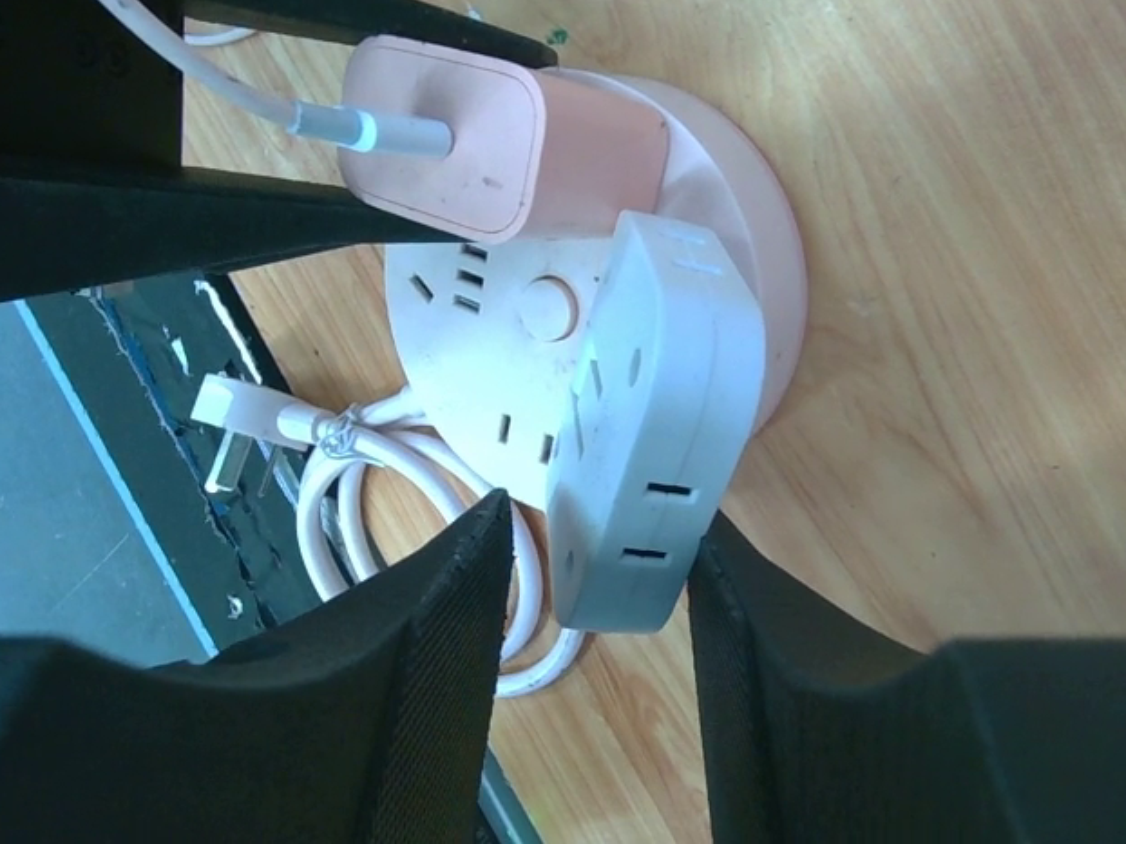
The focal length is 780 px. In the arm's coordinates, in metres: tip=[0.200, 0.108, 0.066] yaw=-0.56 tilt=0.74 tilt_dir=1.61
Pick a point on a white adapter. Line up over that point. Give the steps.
White adapter: at (659, 404)
Spot straight below the gripper: (597, 507)
Error right in the image ≈ 0.026 m
Error up in the image ≈ 0.030 m
Image right, in the arm's axes = (cos(yaw), sin(yaw)) = (cos(-0.56), sin(-0.56)) = (0.847, -0.531)
Image up, in the arm's axes = (-sin(yaw), cos(yaw)) = (0.531, 0.847)
Move = error right × image right + error up × image up = 0.026 × (0.847, -0.531) + 0.030 × (0.531, 0.847) = (0.038, 0.012) m
Goal = tip + move = (0.200, 0.108) + (0.038, 0.012) = (0.238, 0.120) m
Distance to move = √(0.038² + 0.012²) = 0.040 m
Lined up before moving (within 0.02 m)? 0.040 ≥ 0.02, so no
